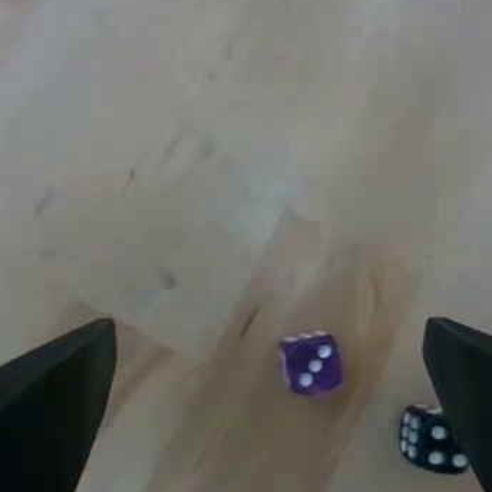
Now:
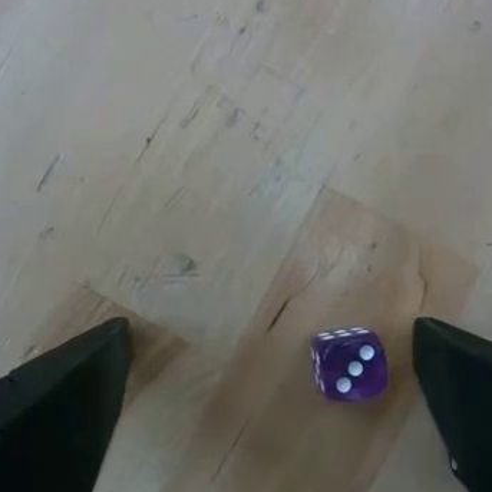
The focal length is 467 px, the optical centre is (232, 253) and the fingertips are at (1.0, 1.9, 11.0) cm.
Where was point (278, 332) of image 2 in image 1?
[249, 336]
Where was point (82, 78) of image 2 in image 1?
[73, 120]
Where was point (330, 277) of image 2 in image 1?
[293, 288]
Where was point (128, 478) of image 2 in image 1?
[115, 474]
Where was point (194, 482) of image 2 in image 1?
[177, 473]
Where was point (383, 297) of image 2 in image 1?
[340, 304]
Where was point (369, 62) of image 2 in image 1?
[321, 101]
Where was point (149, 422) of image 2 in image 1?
[136, 419]
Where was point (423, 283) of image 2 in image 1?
[374, 292]
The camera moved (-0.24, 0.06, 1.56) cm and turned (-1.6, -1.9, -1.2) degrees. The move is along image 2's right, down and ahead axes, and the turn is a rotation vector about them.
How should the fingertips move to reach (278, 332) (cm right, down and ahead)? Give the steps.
Same point in image 1: (249, 336)
Lens distortion: small
With the camera's turn undone = (249, 336) rotated by (1.6, 1.9, 1.2) degrees = (263, 323)
Parallax in x = 263 - 278 = -15 px
Pixels from centre = 263 - 232 = 31 px
Depth = (focal length * move right - pixels from centre * move ahead) / parallax = (467 * (-0.24) - 31 * 1.56) / (-15) = (-112.08 - 48.36) / (-15) = -160.44 / (-15) = 10.7 cm
Right of the camera = (x - centre x) * depth / focal length = (278 - 232) * 10.7 / 467 = 1.1 cm
Down from the camera = (y - centre y) * depth / focal length = (332 - 253) * 10.7 / 467 = 1.8 cm
Offset = (right, down, depth) - fingertips = (1.1, 1.8, 10.7) - (1.0, 1.9, 11.0) = (0.1, -0.1, -0.3) cm
Would the fingertips close on that exact spot? yes
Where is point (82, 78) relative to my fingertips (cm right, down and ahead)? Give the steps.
Same point in image 1: (73, 120)
Lens distortion: small
With the camera's turn undone = (73, 120) rotated by (1.6, 1.9, 1.2) degrees = (92, 104)
Parallax in y = 104 - 78 = 26 px
Pixels from centre = 104 - 253 = -149 px
Depth = (focal length * move down - pixels from centre * move ahead) / parallax = (467 * 0.06 - (-149) * 1.56) / 26 = (28.02 - (-232.44)) / 26 = 260.46 / 26 = 10.0 cm
Right of the camera = (x - centre x) * depth / focal length = (82 - 232) * 10.0 / 467 = -3.2 cm
Down from the camera = (y - centre y) * depth / focal length = (78 - 253) * 10.0 / 467 = -3.7 cm
Offset = (right, down, depth) - fingertips = (-3.2, -3.7, 10.0) - (1.0, 1.9, 11.0) = (-4.2, -5.6, -1.0) cm
Would the fingertips close on that exact spot? no
